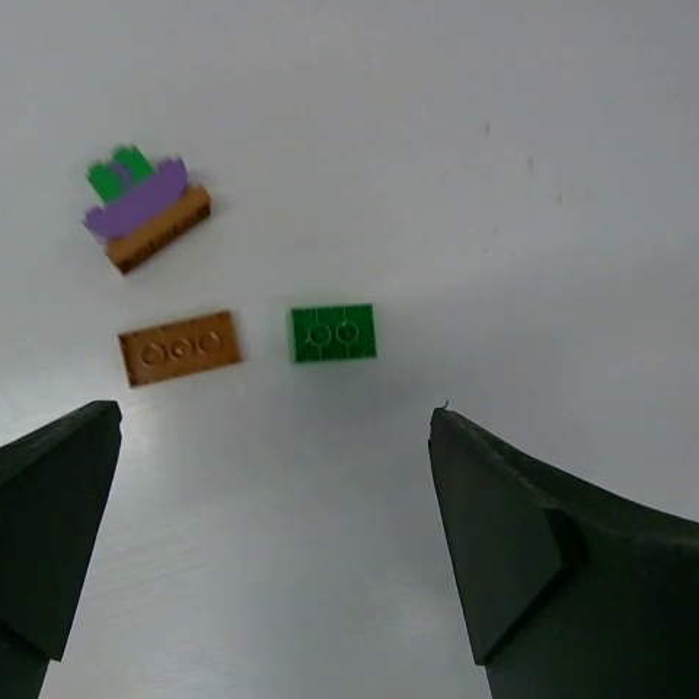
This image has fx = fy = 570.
Could you tell me the width of the green lego at 328,334?
1. 15 centimeters 2. 7 centimeters 3. 3 centimeters 4. 1 centimeter
3.
Ignore everything else; how wide is the brown brick at 182,348? Round it.
3 centimeters
From end to end, how long is the brown brick at 182,348?
1. 6 centimeters 2. 3 centimeters
1.
Estimate how far from the lens the brown brick at 182,348 is.
1. 53 centimeters 2. 32 centimeters
2.
